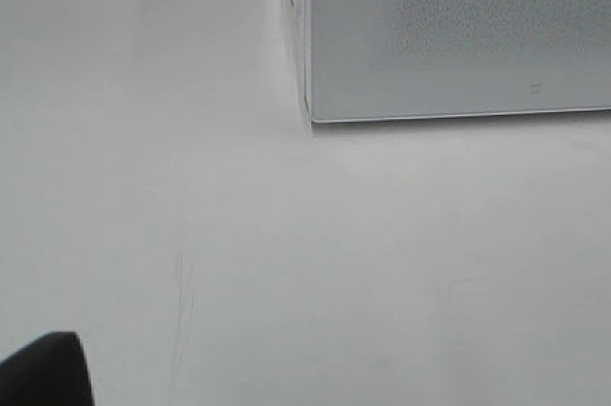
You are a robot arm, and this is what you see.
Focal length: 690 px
Input: Robot self-check: advance 58 centimetres in gripper direction; still short of the microwave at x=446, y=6?
Output: Nope
Input: Is the microwave on the left or right of the gripper as seen in the photo? Reply in plain English.
Output: Looks like right.
Input: Looking at the wrist feed, should the fingers be moved up or down to point at the microwave? Reply in plain English.
Output: It's up.
